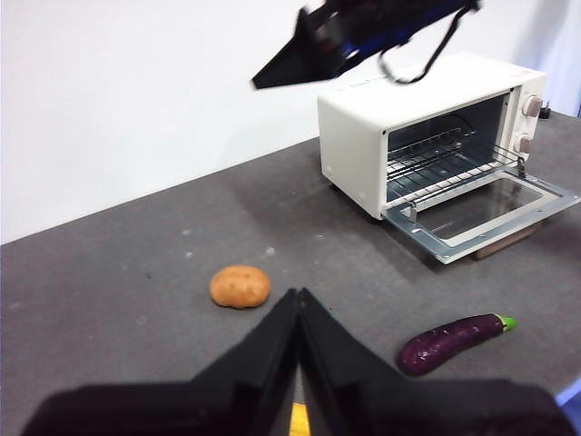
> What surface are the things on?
They are on a dark grey tabletop or counter.
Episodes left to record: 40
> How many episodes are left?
There are 40 episodes left to record.
> What distance separates the oven at (413, 96) from the camera? [inches]
27.3 in.
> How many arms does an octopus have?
An octopus has eight arms.
> Depth to the potato at (241, 287), please. [inches]
23.5 in.
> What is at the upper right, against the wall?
It is a white toaster oven with its door open.
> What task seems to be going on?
Perhaps putting food in a toaster oven
> Tell me the distance between the camera and the surface at (311, 16). [inches]
16.8 in.
> Give me the depth of the surface at (553, 265). [inches]
24.8 in.
